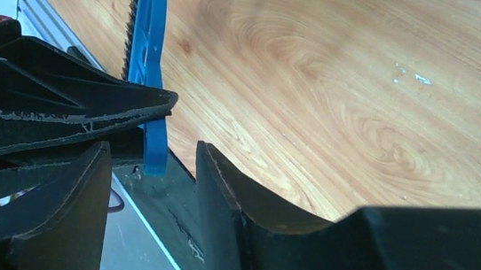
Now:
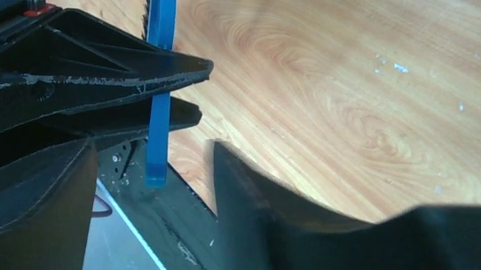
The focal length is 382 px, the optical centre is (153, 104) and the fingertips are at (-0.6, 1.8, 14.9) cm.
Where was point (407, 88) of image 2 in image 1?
[429, 101]
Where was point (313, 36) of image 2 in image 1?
[328, 40]
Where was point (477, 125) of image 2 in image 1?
out of view
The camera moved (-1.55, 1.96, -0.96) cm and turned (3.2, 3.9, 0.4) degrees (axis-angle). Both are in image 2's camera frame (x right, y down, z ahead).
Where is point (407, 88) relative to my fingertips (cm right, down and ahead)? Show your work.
Match in image 1: (429, 101)
Lens distortion: small
With the camera's turn undone = (429, 101) rotated by (-3.2, -3.9, -0.4) degrees = (392, 120)
Shift in y = 120 - 88 = 32 px
Pixels from centre = 120 - 104 = 16 px
Depth = (focal length * move down - pixels from centre * move ahead) / shift = (382 * 1.96 - 16 * (-0.96)) / 32 = (748.72 - (-15.36)) / 32 = 764.08 / 32 = 23.9 cm
Right of the camera ≈ 16.1 cm
Down from the camera ≈ -1.0 cm
From the fingertips = (right, down, depth) - fingertips = (16.1, -1.0, 23.9) - (-0.6, 1.8, 14.9) = (16.7, -2.8, 9.0) cm
Between the fingers? no
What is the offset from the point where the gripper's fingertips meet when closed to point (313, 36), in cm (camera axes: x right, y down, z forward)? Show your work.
Match in image 1: (328, 40)
Lens distortion: small
With the camera's turn undone = (328, 40) rotated by (-3.2, -3.9, -0.4) degrees = (296, 62)
Shift in y = 62 - 36 = 26 px
Pixels from centre = 62 - 104 = -42 px
Depth = (focal length * move down - pixels from centre * move ahead) / shift = (382 * 1.96 - (-42) * (-0.96)) / 26 = (748.72 - 40.32) / 26 = 708.4 / 26 = 27.2 cm
Right of the camera ≈ 11.6 cm
Down from the camera ≈ -4.9 cm
From the fingertips = (right, down, depth) - fingertips = (11.6, -4.9, 27.2) - (-0.6, 1.8, 14.9) = (12.2, -6.7, 12.3) cm
Between the fingers? no
